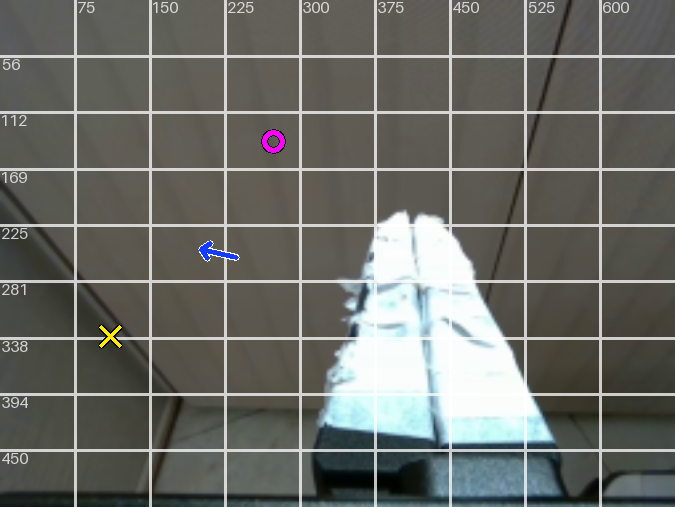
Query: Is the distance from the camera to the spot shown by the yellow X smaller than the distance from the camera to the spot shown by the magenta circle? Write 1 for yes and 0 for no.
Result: 0
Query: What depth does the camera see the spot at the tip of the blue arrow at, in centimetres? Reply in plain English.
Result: Seen from the camera, the spot at the tip of the blue arrow lies at a depth of 44.2 centimetres.
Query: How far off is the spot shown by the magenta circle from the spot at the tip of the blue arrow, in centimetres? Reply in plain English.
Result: The spot at the tip of the blue arrow and the spot shown by the magenta circle sit about 15.2 centimetres from each other.
